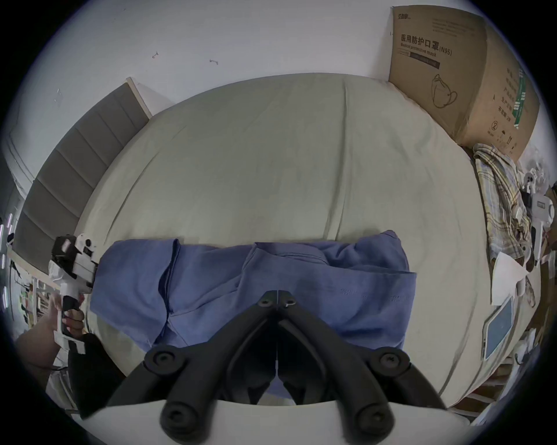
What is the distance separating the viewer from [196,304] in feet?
0.535

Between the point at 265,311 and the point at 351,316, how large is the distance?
4.09 inches

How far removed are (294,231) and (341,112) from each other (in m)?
0.337

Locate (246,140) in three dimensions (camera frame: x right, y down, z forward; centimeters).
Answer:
(-6.5, -16.7, 30.5)

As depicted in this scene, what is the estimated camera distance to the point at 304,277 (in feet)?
0.511

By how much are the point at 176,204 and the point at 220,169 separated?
0.329ft

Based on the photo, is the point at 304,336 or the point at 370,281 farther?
the point at 370,281

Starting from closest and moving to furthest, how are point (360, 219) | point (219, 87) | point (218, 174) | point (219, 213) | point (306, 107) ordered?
point (360, 219), point (219, 213), point (218, 174), point (306, 107), point (219, 87)

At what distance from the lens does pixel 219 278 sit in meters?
0.180

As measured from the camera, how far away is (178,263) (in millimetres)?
194

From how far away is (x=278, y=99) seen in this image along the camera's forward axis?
40.5cm

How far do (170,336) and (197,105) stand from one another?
31.65 inches

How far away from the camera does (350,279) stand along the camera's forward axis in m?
0.146

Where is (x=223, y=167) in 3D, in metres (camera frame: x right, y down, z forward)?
(-0.098, -0.098, 0.274)

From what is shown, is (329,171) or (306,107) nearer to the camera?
(329,171)

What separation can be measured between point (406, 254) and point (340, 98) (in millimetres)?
457

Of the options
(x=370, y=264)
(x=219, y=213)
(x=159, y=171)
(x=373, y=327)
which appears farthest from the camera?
(x=159, y=171)

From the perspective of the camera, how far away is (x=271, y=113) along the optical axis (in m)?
0.357

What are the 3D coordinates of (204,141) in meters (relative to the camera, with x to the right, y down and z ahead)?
(-0.178, -0.195, 0.338)

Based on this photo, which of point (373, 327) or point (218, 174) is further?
point (218, 174)

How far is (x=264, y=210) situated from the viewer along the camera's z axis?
0.217 meters

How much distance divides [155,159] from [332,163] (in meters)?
0.458

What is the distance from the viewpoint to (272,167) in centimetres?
25.4
